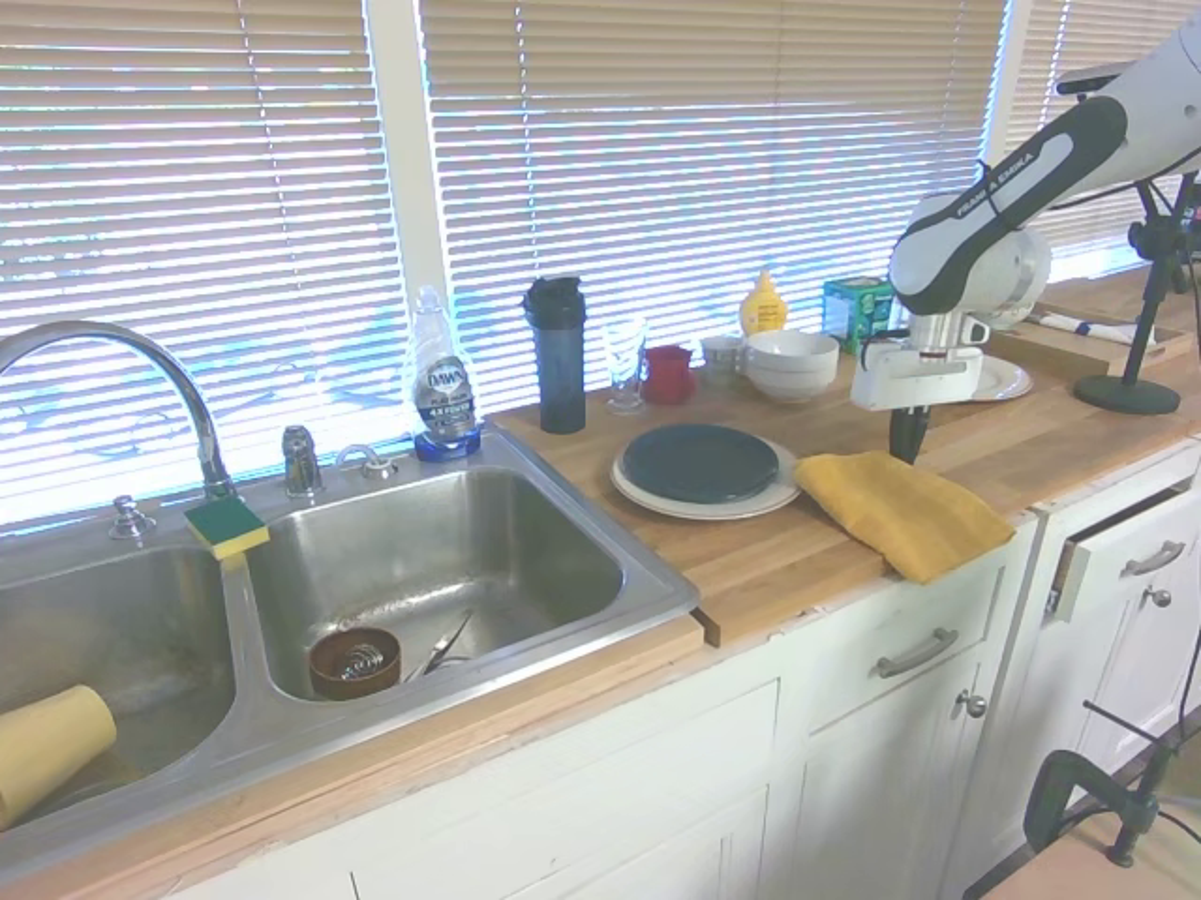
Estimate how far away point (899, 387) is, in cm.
91.1
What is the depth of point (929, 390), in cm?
93.8
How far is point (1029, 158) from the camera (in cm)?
66.9
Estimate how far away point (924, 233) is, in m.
0.764
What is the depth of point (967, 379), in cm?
96.5
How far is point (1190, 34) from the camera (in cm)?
58.1
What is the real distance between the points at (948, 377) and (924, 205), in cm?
21.9
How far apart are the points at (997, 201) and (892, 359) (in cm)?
23.1
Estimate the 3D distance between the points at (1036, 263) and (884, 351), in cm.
17.7
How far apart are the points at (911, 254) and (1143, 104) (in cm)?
21.9
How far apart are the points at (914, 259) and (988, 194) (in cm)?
8.9
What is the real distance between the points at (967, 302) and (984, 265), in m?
0.042
